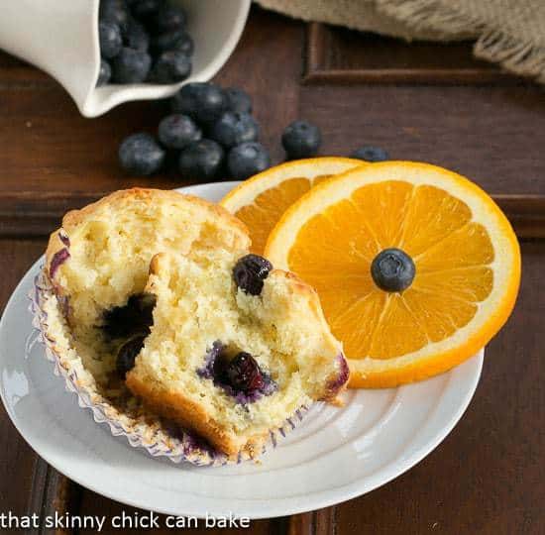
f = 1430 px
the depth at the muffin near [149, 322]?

The muffin near [149, 322] sits about 39.2 centimeters away.

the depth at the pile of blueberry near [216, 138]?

The pile of blueberry near [216, 138] sits about 51.0 centimeters away.

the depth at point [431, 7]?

Point [431, 7] sits about 56.4 centimeters away.

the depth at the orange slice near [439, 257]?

The orange slice near [439, 257] sits about 42.6 centimeters away.

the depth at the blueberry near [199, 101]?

The blueberry near [199, 101] sits about 51.3 centimeters away.

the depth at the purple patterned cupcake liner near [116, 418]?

The purple patterned cupcake liner near [116, 418] sits about 37.3 centimeters away.

